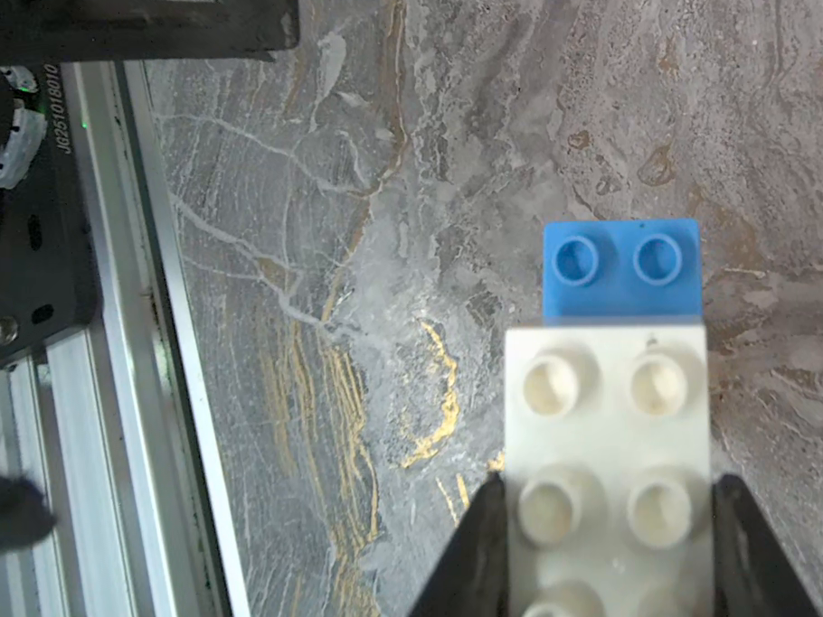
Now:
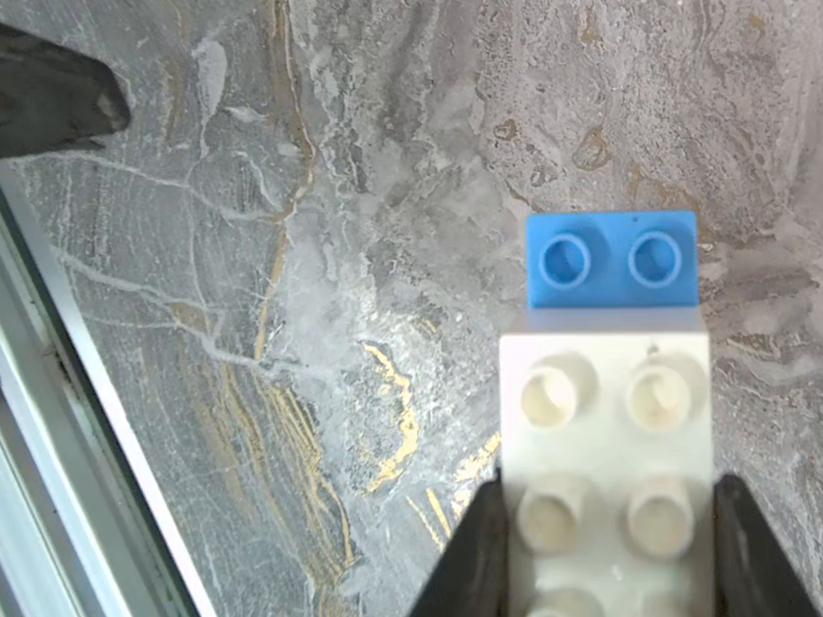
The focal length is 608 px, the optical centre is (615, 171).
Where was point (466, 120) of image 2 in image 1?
[544, 126]
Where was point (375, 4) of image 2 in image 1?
[479, 18]
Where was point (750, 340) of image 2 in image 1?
[794, 374]
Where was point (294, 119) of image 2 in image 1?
[393, 108]
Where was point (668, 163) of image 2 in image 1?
[729, 188]
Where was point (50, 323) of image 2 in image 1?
[152, 267]
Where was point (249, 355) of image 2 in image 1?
[317, 316]
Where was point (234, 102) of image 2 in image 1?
[345, 88]
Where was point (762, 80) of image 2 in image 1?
out of view
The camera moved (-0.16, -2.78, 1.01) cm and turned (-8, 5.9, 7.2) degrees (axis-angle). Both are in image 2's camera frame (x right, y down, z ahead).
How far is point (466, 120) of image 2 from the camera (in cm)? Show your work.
Match in image 1: (544, 126)
Lens distortion: small
Corrected for the turn = (544, 126) rotated by (8, -5.9, -7.2) degrees = (467, 51)
Parallax in y = 51 − 120 = -69 px
Pixels from centre = 51 − 171 = -120 px
Depth = (focal length × move down − pixels from centre × move ahead) / parallax = (608 × (-2.78) − (-120) × 1.01) / (-69) = (-1690.24 − (-121.2)) / (-69) = -1569.04 / (-69) = 22.7 cm
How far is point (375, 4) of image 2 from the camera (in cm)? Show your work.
Match in image 1: (479, 18)
Lens distortion: small, but non-square pixels can throw off triangulation
Depth ≈ 23.5 cm
